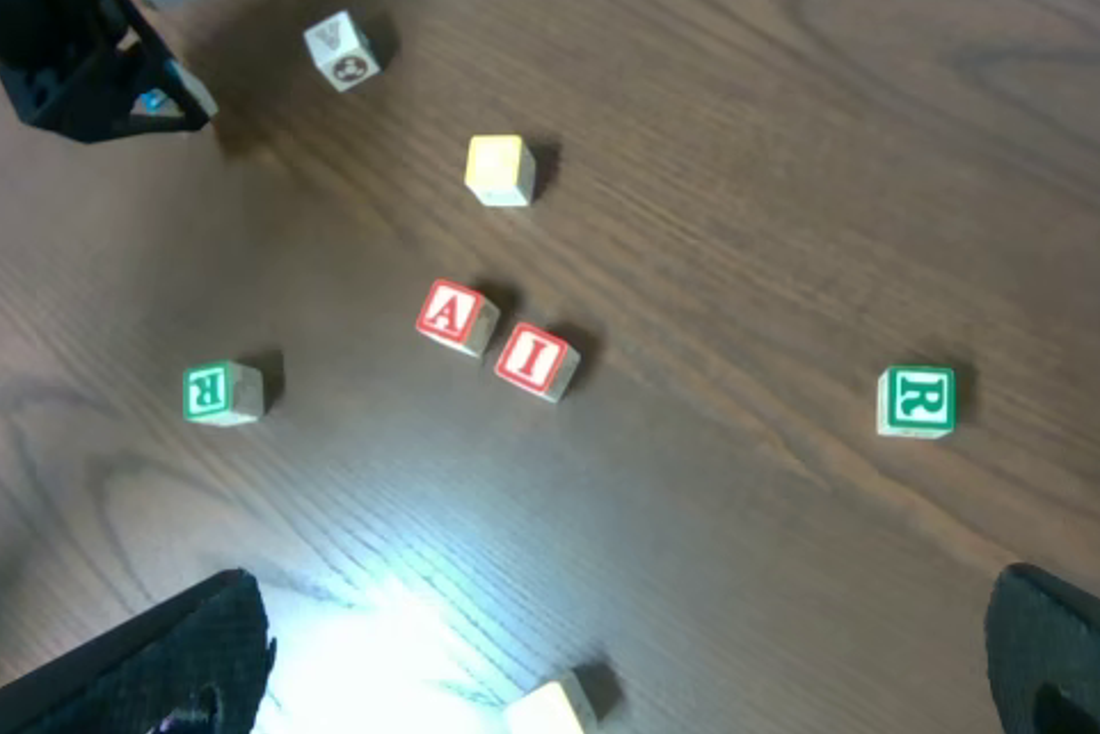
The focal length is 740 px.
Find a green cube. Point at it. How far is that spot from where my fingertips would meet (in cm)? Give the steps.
Where the fingertips would meet: pixel (613, 627), depth ≈ 9.5 cm
Green cube: pixel (222, 394), depth ≈ 41.3 cm
Forward = object depth - fingertip depth = 41.3 - 9.5 = 31.8 cm
Right of the fingertips ≈ -21.9 cm
Down from the fingertips ≈ -1.3 cm
Straight-line distance = sqrt(forward^2 + right^2 + down^2) = sqrt(31.8^2 + (-21.9)^2 + (-1.3)^2) = 38.6 cm
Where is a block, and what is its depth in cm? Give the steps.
Location: (913, 392)
Edges: (879, 402), (954, 402)
Size in pixels = 954 - 879 = 75 px
Actual size ≈ 3.4 cm
Distance from the camera = focal length * actual size / size in pixels = 740 * 3.4 / 75 = 33.5 cm
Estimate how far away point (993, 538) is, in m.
0.35
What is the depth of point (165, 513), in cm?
43.8
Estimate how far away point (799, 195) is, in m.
0.41
